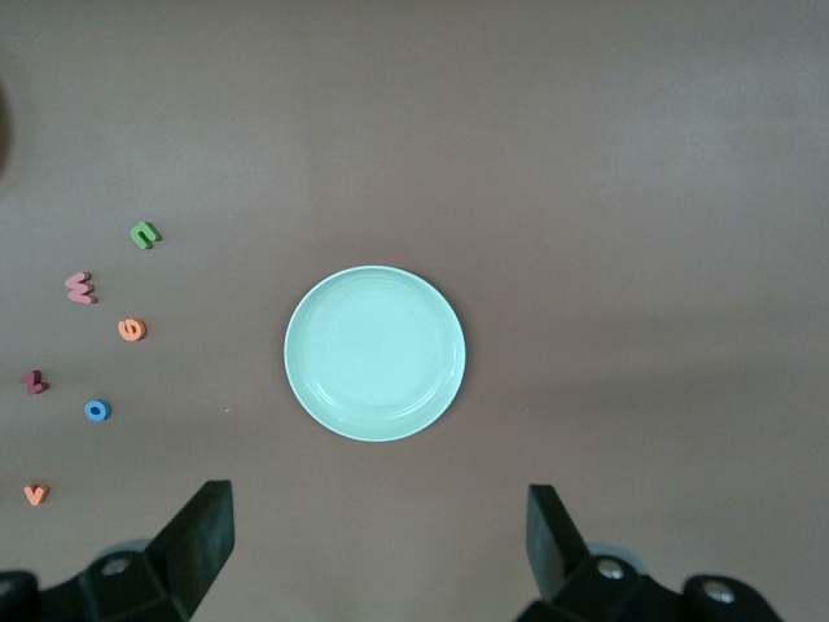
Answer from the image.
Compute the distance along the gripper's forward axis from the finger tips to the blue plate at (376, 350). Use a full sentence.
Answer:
Along the gripper's pointing direction, the blue plate at (376, 350) lies ahead of the fingertips by 40.1 centimetres.
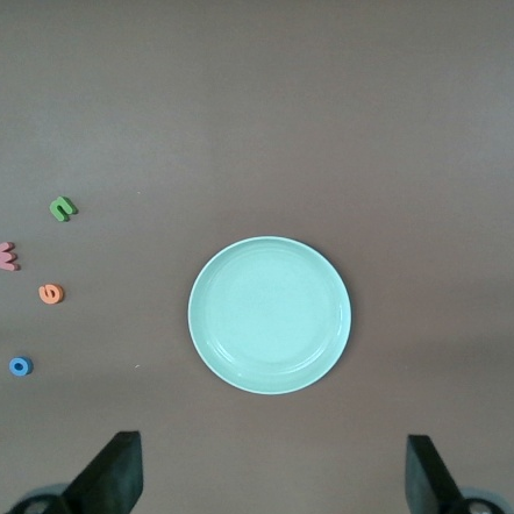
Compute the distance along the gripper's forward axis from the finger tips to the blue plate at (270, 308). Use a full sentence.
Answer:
Along the gripper's pointing direction, the blue plate at (270, 308) lies ahead of the fingertips by 40.1 centimetres.
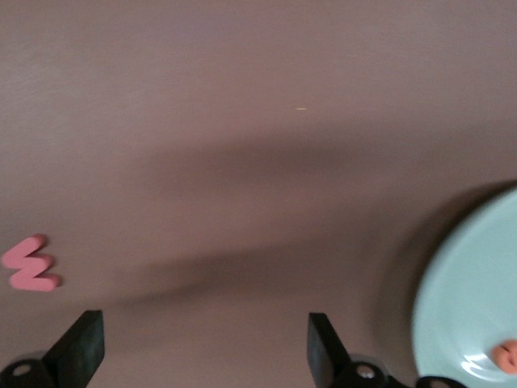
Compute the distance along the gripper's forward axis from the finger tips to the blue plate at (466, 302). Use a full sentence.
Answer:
Along the gripper's pointing direction, the blue plate at (466, 302) lies ahead of the fingertips by 7.5 centimetres.
